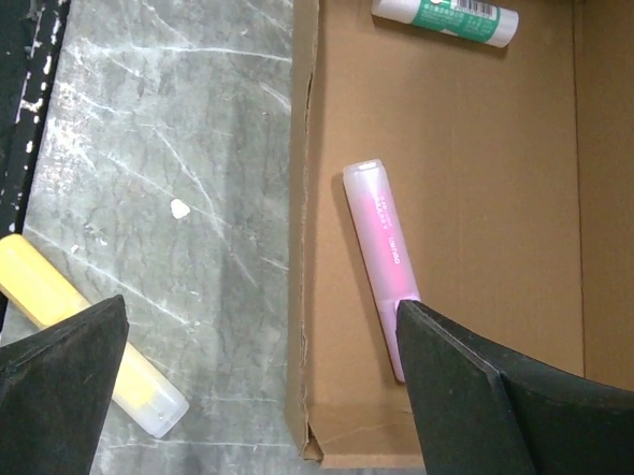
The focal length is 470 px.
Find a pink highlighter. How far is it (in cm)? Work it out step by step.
Pixel: (366, 187)
Endpoints: (369, 275), (411, 264)
Size in pixels = sqrt((411 - 369)^2 + (275 - 264)^2) = 43 px
True size: about 2.3 cm
Distance from the camera = focal length * true size / size in pixels = 470 * 2.3 / 43 = 25.1 cm
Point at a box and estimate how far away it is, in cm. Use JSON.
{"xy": [544, 140], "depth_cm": 27.9}
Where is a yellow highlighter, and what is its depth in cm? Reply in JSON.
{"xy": [15, 268], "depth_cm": 21.1}
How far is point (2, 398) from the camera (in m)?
0.083
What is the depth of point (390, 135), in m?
0.261
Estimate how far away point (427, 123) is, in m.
0.266
